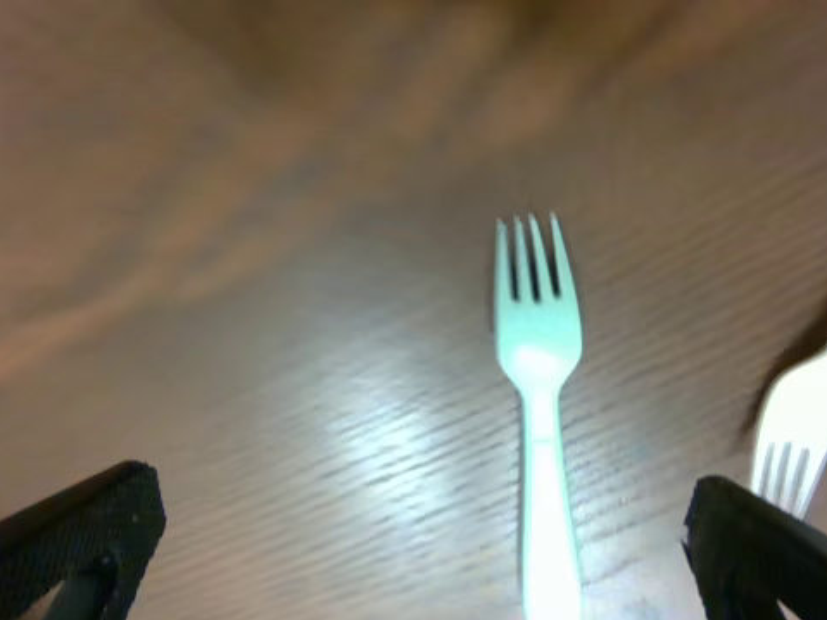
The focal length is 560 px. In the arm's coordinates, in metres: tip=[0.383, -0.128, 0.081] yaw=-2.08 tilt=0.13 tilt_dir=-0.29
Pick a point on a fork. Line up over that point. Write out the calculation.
Fork: pixel (537, 327)
Going straight down, the gripper lands at: (428, 330)
Offset right in the picture ≈ 0.033 m
Offset up in the picture ≈ 0.006 m
Picture right, in the arm's axes = (cos(yaw), sin(yaw)) = (cos(-2.08), sin(-2.08)) = (-0.487, -0.873)
Picture up, in the arm's axes = (-sin(yaw), cos(yaw)) = (0.873, -0.487)
Move = offset right · picture right + offset up · picture up = 0.033 · (-0.487, -0.873) + 0.006 · (0.873, -0.487) = (-0.011, -0.032) m
New position = tip + move = (0.383, -0.128) + (-0.011, -0.032) = (0.372, -0.160) m
Length of the move = √((-0.011)² + (-0.032)²) = 0.034 m
Already lined up (within 0.02 m)? 0.034 ≥ 0.02, so no
